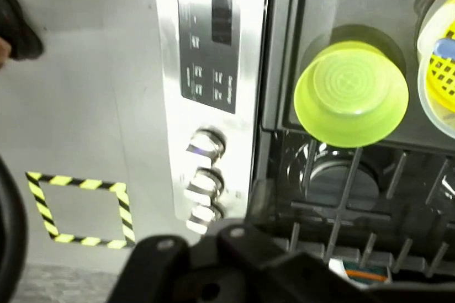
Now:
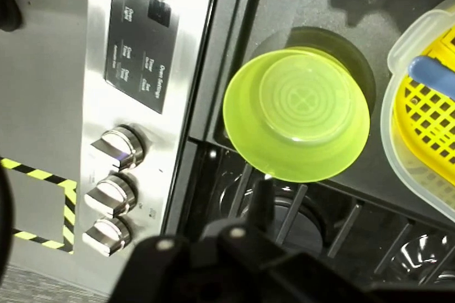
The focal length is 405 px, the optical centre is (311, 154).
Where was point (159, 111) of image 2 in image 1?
[232, 112]
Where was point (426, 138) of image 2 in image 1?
[451, 92]
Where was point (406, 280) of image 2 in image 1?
[451, 205]
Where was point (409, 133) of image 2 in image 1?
[437, 90]
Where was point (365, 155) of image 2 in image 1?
[407, 115]
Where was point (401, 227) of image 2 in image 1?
[441, 163]
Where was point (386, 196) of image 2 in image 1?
[425, 141]
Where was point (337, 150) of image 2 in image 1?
[383, 115]
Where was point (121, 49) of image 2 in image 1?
[193, 70]
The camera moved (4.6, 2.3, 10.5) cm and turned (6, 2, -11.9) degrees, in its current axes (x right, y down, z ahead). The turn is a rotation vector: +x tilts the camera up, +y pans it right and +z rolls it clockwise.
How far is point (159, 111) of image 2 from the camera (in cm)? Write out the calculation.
In image 1: (232, 112)
Lens distortion: small
With the camera's turn undone = (232, 112) rotated by (-6, -2, 11.9) degrees = (224, 137)
Shift in x = 224 - 159 = 65 px
Pixels from centre = 224 - 311 = -87 px
Depth = (focal length · move right - pixels from centre · move ahead) / shift = (405 · 4.6 - (-87) · 10.5) / 65 = (1863 - (-913.5)) / 65 = 2776.5 / 65 = 42.7 cm
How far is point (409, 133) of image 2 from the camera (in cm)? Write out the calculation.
In image 1: (437, 90)
Lens distortion: small
With the camera's turn undone = (437, 90) rotated by (-6, -2, 11.9) degrees = (427, 158)
Shift in y = 158 - 133 = 25 px
Pixels from centre = 158 - 154 = 4 px
Depth = (focal length · move down - pixels from centre · move ahead) / shift = (405 · 2.3 - 4 · 10.5) / 25 = (931.5 - 42) / 25 = 889.5 / 25 = 35.6 cm
